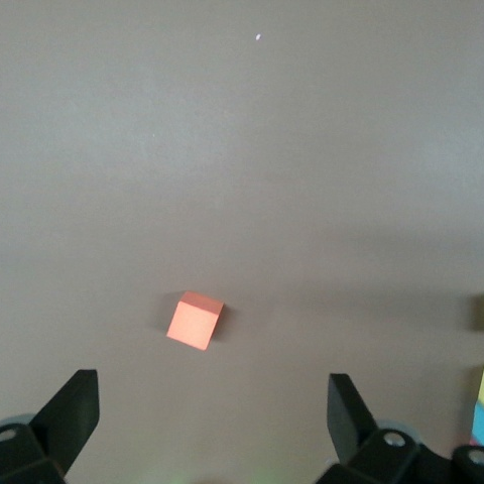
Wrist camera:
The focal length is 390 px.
How much is the width of the orange-red cube seen at (198, 312)?
[a] 2.5 cm
[b] 6.1 cm
[c] 3.9 cm

b

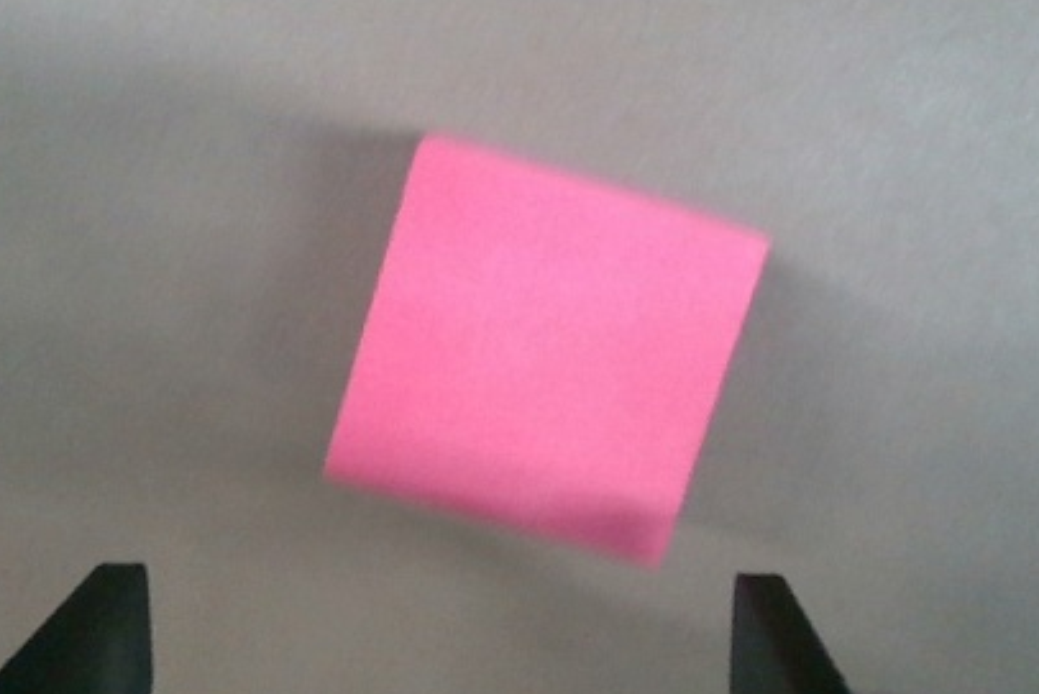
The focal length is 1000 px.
How much is the width of the deep pink block seen at (556, 316)?
[a] 9.2 cm
[b] 5.8 cm

b

